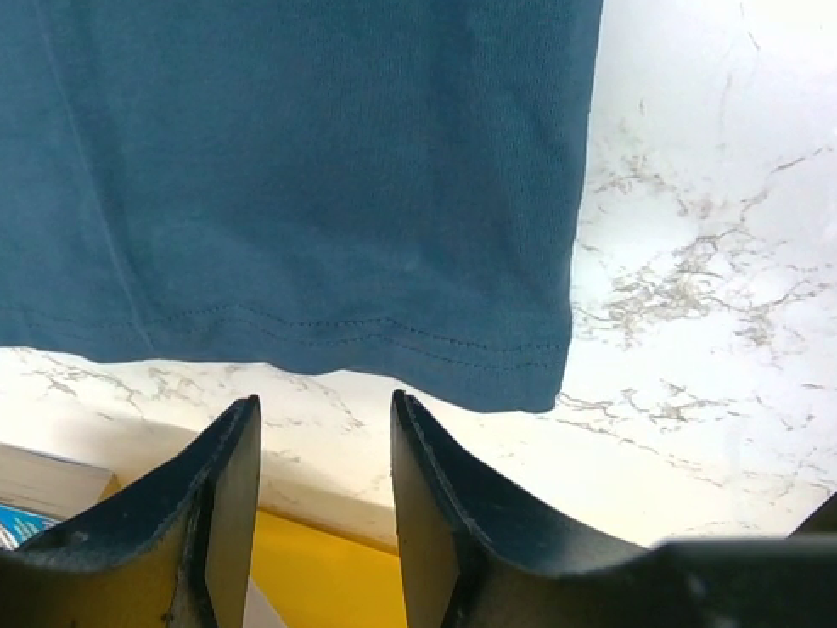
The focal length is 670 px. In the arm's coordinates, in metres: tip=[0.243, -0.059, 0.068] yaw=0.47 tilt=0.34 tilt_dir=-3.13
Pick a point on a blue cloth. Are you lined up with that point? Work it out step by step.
Blue cloth: at (277, 138)
Going straight down, the gripper lands at: (383, 265)
Offset right in the image: about -0.030 m
Offset up in the image: about 0.034 m
Image right, in the arm's axes = (cos(yaw), sin(yaw)) = (cos(0.47), sin(0.47)) = (0.892, 0.453)
Image up, in the arm's axes = (-sin(yaw), cos(yaw)) = (-0.453, 0.892)
Move = offset right * image right + offset up * image up = -0.030 * (0.892, 0.453) + 0.034 * (-0.453, 0.892) = (-0.042, 0.017) m
Goal = tip + move = (0.243, -0.059) + (-0.042, 0.017) = (0.201, -0.042) m
Length of the move = sqrt((-0.042)^2 + 0.017^2) = 0.045 m
Lined up (within 0.02 m)? 0.045 >= 0.02, so no
